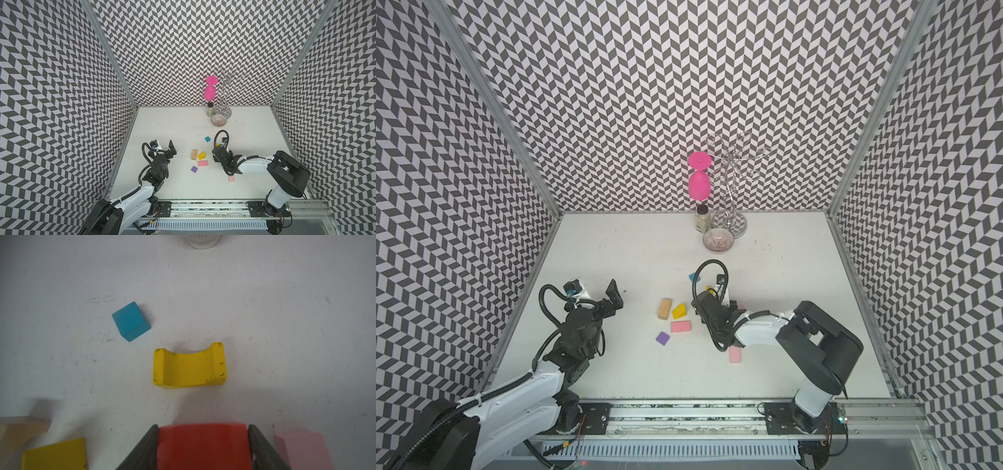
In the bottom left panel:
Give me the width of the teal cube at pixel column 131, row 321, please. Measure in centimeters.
2.9
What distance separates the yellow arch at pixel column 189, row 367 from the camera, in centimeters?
11.6
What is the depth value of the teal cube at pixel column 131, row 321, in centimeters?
13.8
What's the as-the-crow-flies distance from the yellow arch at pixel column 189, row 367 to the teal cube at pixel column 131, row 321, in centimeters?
8.1
